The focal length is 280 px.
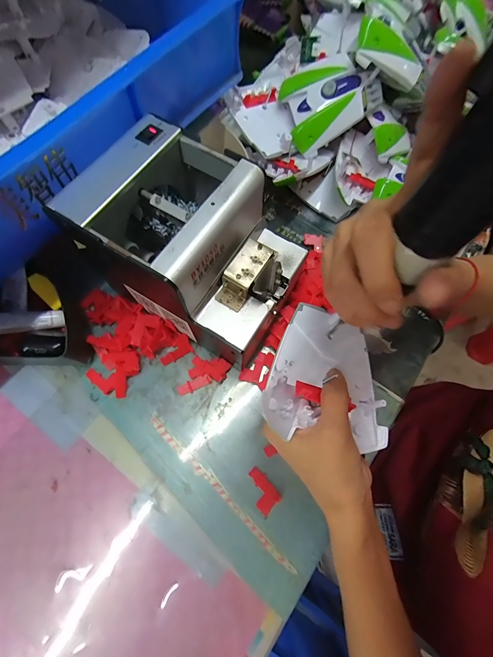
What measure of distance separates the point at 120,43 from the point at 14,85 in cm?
12.4

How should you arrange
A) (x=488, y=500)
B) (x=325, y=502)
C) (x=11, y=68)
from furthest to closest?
(x=11, y=68) → (x=488, y=500) → (x=325, y=502)

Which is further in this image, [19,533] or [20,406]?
[20,406]

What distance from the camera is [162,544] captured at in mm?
263

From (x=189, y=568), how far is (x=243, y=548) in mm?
51

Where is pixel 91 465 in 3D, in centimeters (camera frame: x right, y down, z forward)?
(-15.4, 13.6, 28.1)

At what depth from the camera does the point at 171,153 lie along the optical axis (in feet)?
0.83

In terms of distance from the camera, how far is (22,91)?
253 millimetres

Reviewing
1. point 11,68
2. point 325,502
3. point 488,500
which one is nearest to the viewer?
point 325,502

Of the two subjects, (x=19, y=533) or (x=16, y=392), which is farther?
(x=16, y=392)

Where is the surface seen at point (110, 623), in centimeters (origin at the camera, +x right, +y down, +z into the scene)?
(-11.5, 25.0, 24.0)

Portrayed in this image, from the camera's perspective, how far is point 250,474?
0.913 feet

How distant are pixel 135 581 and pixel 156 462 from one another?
0.10 metres

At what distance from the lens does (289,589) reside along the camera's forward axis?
0.25m

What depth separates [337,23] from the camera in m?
0.36

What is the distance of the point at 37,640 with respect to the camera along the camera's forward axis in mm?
237

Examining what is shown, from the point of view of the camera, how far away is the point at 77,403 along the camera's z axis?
29.9cm

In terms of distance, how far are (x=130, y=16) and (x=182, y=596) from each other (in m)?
0.64

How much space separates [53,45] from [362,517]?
506 mm

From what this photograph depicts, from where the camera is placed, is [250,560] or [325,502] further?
[250,560]

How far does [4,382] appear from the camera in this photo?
1.000 ft

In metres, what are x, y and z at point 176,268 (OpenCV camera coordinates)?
(-0.048, -0.041, 0.194)

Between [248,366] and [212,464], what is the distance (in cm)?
10.6
